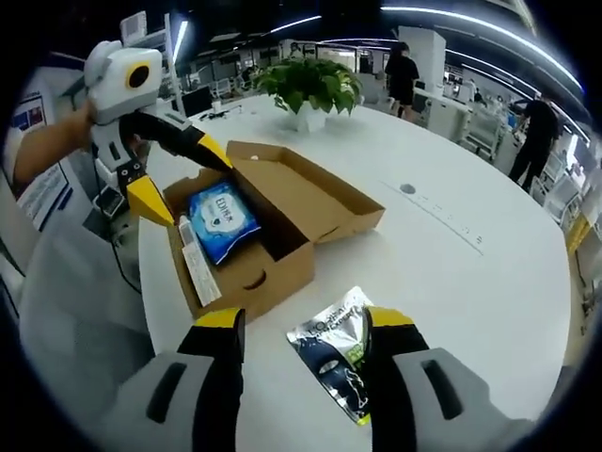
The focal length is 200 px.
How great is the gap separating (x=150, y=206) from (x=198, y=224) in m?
0.245

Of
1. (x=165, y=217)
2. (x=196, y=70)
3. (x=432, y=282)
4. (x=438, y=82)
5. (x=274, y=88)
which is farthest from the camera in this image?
(x=196, y=70)

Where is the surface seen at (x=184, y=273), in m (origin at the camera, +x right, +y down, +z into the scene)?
(-0.154, 0.067, 0.223)

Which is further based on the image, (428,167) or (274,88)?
(274,88)

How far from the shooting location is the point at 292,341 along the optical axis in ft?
0.715

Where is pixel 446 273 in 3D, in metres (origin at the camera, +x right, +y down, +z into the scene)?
(0.242, 0.085, 0.260)

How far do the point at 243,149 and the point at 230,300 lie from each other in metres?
0.341

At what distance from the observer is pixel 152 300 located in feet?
0.830

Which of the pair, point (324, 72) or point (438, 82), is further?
point (438, 82)

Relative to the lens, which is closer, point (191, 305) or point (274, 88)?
point (191, 305)

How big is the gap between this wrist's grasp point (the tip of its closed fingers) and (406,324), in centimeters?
6.6

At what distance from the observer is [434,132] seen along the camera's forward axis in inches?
87.49

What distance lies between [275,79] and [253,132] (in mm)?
253

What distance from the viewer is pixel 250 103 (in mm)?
1267

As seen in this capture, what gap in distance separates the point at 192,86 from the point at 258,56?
2248mm

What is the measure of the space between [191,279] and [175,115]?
206 millimetres

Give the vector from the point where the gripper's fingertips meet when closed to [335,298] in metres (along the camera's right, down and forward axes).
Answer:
(0.035, 0.050, 0.130)

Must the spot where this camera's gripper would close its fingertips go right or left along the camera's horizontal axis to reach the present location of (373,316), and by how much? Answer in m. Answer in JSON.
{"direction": "right", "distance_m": 0.025}

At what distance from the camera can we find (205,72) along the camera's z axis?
4172mm

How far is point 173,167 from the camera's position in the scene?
601mm

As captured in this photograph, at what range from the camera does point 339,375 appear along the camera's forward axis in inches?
7.14

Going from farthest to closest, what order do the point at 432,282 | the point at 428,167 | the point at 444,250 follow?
1. the point at 428,167
2. the point at 444,250
3. the point at 432,282

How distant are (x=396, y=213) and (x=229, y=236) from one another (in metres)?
0.318

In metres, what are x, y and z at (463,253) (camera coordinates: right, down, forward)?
(0.305, 0.058, 0.279)

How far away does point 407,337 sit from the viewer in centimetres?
6.4

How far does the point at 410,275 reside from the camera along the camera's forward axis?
0.269 metres

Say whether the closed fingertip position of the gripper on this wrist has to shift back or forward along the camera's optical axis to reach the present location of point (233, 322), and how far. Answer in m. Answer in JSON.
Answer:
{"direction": "back", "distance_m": 0.043}
